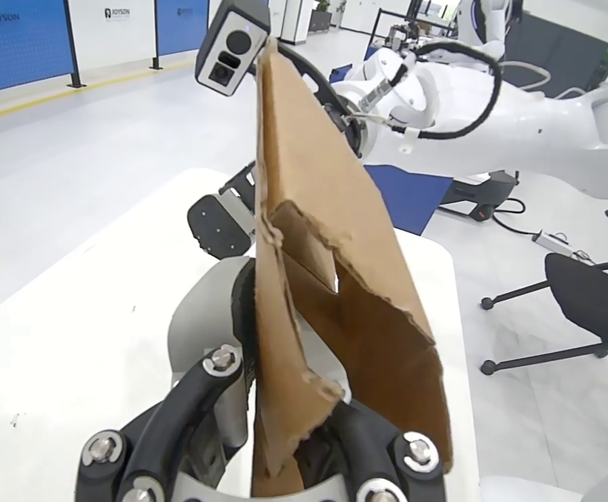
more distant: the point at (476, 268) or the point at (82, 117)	The point at (82, 117).
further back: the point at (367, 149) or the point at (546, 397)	The point at (546, 397).
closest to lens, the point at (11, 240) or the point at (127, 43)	The point at (11, 240).
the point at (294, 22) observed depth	5.7 metres.
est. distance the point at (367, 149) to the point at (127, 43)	4.3 metres.
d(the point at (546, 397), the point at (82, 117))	3.4 metres.
